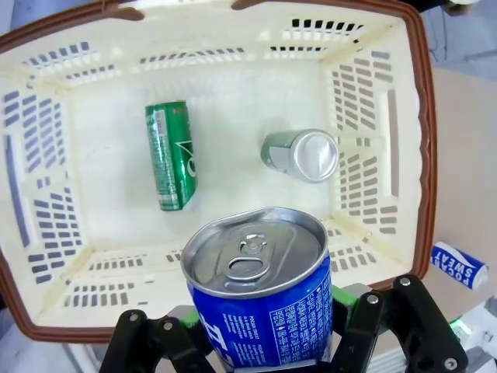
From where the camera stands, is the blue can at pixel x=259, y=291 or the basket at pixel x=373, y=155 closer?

the blue can

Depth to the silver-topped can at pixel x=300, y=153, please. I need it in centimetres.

25.4 cm

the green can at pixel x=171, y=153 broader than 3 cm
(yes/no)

yes

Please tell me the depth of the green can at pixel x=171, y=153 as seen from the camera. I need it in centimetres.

31.4 cm

